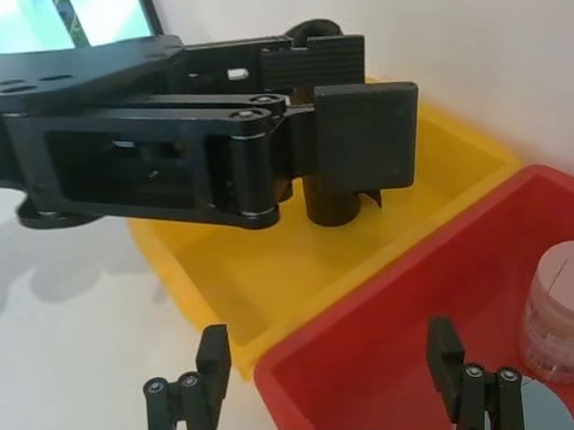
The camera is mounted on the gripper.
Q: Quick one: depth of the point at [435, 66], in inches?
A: Depth: 14.9 inches.
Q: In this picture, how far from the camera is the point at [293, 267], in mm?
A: About 379 millimeters from the camera.
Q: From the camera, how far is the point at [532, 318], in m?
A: Roughly 0.256 meters.
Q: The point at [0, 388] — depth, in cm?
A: Roughly 35.6 centimeters.
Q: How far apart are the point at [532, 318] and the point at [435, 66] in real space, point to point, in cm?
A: Approximately 21.7 centimeters.
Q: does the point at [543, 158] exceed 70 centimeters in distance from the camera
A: No.
